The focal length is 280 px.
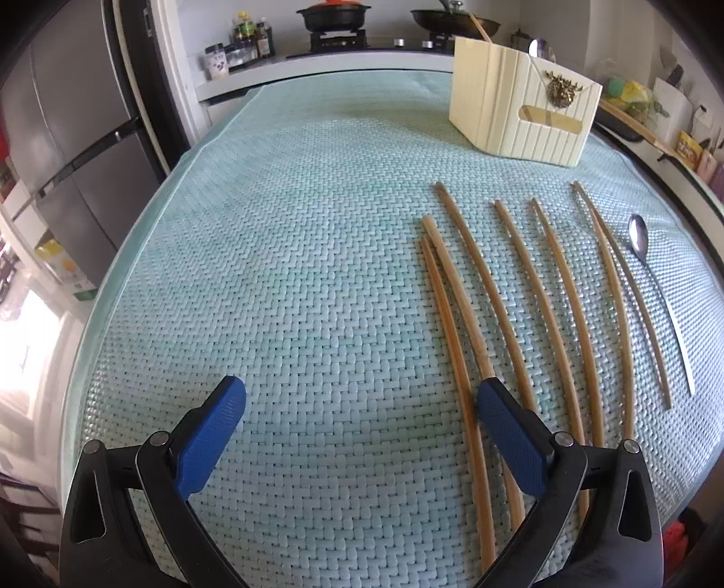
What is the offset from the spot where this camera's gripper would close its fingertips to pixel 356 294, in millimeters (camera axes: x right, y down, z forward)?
(-1, -38, 22)

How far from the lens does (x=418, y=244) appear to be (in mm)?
172

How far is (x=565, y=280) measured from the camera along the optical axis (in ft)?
0.475

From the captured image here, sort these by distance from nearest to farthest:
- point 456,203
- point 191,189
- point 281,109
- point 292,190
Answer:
point 456,203 < point 292,190 < point 191,189 < point 281,109

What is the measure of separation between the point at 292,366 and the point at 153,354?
9.3 centimetres

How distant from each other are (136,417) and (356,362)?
0.131 meters

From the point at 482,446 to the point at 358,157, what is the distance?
25.0cm

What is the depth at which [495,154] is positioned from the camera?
0.246 meters

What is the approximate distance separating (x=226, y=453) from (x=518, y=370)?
0.145 meters

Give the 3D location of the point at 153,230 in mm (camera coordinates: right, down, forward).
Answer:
(-193, -64, 205)

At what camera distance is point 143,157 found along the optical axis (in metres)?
0.568

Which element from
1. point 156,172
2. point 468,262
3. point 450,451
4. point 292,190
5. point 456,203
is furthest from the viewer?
point 156,172

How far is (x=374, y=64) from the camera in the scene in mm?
522

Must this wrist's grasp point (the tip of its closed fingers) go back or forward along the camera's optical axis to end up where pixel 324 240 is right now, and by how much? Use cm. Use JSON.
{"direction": "forward", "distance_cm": 4.8}

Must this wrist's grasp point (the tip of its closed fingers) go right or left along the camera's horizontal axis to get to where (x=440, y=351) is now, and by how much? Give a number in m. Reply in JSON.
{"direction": "right", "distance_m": 0.039}

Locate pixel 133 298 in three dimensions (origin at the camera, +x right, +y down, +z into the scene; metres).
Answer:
(-0.170, -0.001, 0.160)

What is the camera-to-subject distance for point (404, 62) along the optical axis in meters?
0.518

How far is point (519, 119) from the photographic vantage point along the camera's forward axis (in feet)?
0.674

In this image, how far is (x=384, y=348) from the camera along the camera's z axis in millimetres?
133

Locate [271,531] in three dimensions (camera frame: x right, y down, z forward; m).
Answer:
(-0.037, 0.098, 0.083)

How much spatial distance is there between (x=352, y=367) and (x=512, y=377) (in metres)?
0.079

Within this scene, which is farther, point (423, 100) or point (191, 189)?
point (423, 100)

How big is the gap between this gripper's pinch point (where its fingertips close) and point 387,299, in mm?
42

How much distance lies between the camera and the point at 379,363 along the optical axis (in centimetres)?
12.8

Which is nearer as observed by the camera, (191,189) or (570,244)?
(570,244)

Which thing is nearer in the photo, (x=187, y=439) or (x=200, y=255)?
(x=187, y=439)

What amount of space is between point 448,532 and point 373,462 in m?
0.047
